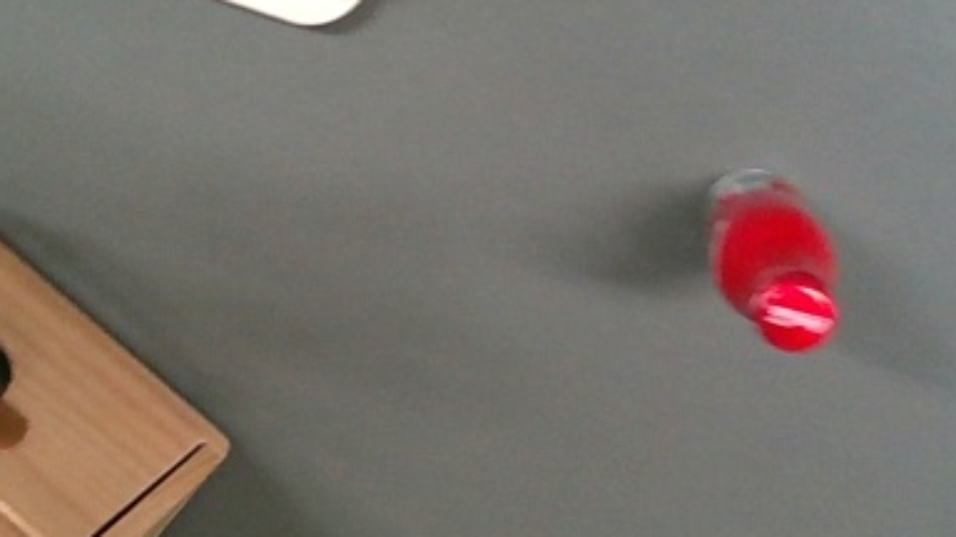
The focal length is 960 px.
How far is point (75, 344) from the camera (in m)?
0.576
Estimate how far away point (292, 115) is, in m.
0.548
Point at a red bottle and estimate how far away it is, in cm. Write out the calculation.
Location: (775, 259)
Opposite edges: (710, 261), (837, 261)
Size in pixels = 837 - 710 = 127 px
Real size ≈ 5.4 cm
Distance = focal length * real size / size in pixels = 960 * 5.4 / 127 = 40.8 cm
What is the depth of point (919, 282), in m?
0.524
